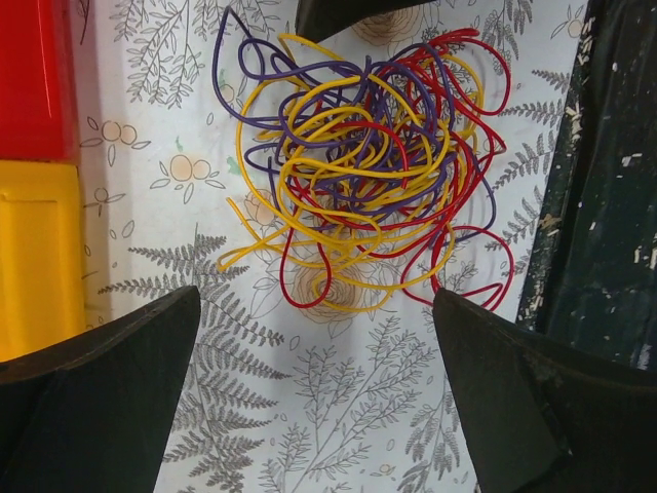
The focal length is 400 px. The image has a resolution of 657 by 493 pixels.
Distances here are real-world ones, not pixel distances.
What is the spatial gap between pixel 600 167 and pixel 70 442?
0.27 metres

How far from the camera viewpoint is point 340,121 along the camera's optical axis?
6.42 inches

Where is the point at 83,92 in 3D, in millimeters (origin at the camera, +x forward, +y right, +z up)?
(189, -113, 75)

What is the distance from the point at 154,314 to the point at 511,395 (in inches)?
3.66

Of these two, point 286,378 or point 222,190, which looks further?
point 286,378

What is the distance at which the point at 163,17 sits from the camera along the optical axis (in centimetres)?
18.7

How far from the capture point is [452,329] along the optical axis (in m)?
0.13

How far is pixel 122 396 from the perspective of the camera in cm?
9.2

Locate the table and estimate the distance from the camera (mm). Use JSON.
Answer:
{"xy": [606, 205], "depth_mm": 234}

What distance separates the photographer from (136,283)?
20.9 centimetres

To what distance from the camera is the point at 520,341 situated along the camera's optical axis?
0.09 m

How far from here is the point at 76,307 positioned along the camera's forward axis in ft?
0.59

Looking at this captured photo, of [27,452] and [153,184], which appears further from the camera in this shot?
[153,184]

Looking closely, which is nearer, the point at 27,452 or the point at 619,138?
the point at 27,452

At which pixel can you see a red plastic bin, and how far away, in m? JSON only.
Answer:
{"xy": [31, 72], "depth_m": 0.153}

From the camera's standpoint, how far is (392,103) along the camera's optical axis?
0.20 meters

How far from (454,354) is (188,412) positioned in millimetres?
163

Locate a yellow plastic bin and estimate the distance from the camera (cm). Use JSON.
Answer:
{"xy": [36, 256], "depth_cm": 16.3}

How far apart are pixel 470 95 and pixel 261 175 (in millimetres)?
115

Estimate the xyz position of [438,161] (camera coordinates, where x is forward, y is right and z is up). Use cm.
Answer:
(16.2, 4.8, 3.6)
